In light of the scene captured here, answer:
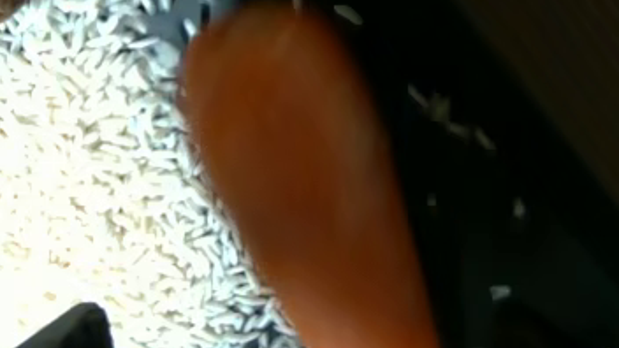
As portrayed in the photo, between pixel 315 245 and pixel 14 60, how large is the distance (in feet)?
0.239

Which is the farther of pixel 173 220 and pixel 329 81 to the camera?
pixel 173 220

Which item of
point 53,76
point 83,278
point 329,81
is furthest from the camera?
point 83,278

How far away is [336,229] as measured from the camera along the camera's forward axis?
0.332ft

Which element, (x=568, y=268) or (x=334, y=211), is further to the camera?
(x=568, y=268)

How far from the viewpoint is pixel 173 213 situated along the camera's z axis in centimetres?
13.2

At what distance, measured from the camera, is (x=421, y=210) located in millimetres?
134

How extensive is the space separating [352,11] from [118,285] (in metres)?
0.085

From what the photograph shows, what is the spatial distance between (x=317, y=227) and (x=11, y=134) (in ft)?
0.235

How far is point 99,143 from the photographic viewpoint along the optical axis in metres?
0.123

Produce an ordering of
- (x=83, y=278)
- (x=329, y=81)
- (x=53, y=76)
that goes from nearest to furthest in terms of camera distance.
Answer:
(x=329, y=81)
(x=53, y=76)
(x=83, y=278)

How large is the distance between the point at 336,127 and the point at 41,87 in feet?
0.215

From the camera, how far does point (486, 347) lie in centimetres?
15.2

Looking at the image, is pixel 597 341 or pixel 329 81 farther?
pixel 597 341

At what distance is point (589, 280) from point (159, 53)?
116 mm

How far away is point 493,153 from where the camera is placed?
12.9 centimetres

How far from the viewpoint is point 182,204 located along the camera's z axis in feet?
0.429

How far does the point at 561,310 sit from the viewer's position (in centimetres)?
14.8

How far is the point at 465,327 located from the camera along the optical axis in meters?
0.149

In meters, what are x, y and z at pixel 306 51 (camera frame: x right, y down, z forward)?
(0.000, -0.020, 0.092)

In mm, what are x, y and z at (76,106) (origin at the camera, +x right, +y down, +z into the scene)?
(-50, -14, 120)

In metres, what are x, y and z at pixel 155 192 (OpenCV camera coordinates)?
(-0.035, 0.004, 0.129)

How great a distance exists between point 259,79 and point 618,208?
0.095 metres
